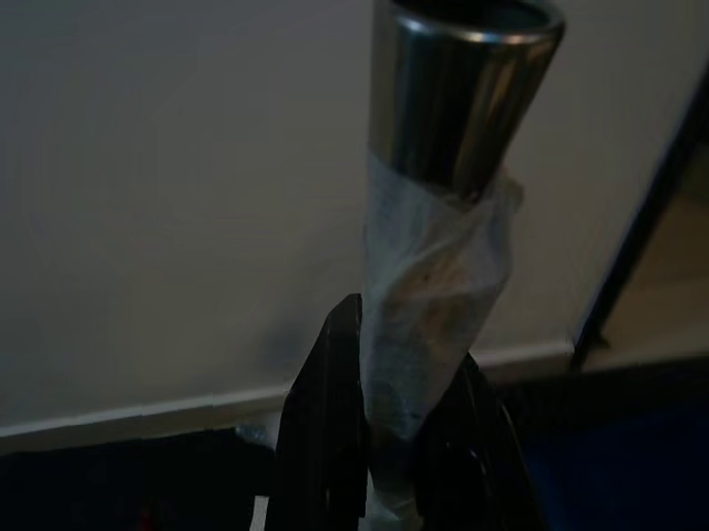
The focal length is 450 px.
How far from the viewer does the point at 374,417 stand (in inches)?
2.54

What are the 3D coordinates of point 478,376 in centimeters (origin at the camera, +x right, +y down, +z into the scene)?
(1.9, 1.8, 7.1)

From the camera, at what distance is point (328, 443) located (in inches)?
2.39

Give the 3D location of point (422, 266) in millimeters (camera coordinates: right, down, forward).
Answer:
(8, 0, 53)

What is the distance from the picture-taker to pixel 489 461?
0.199 feet

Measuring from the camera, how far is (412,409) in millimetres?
63

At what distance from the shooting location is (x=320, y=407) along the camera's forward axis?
0.211ft

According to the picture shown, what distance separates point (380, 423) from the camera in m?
0.065

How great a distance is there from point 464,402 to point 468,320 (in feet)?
0.059

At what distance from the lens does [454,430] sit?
6.3 cm

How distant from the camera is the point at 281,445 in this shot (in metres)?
0.063

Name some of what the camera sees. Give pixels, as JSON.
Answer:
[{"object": "broom handle", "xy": [443, 220]}]
